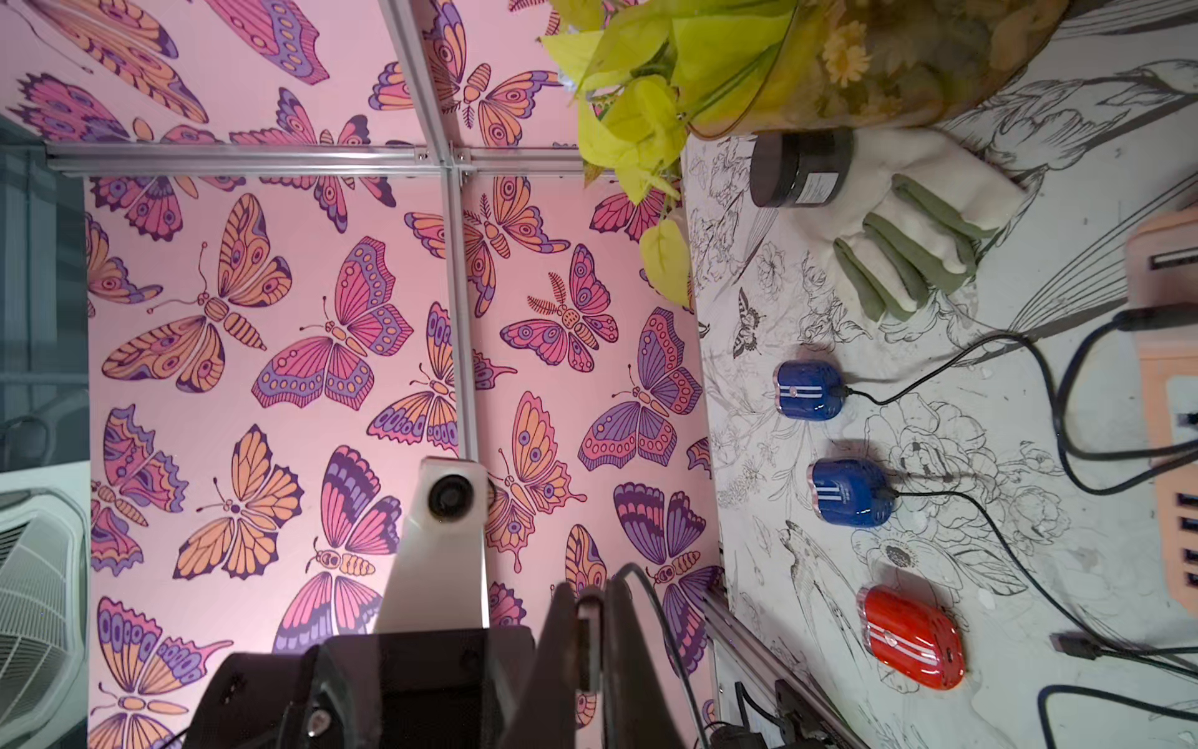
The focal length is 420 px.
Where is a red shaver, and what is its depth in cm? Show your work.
Location: (910, 640)
Endpoints: (900, 672), (926, 604)
Size in pixels = √((926 − 900)² + (672 − 604)²) = 73 px
Actual size ≈ 5.3 cm
Depth = focal length × actual size ÷ size in pixels = 420 × 5.3 ÷ 73 = 30.5 cm
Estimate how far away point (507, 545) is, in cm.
70.7
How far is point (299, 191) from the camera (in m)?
0.69
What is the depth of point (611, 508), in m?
0.74
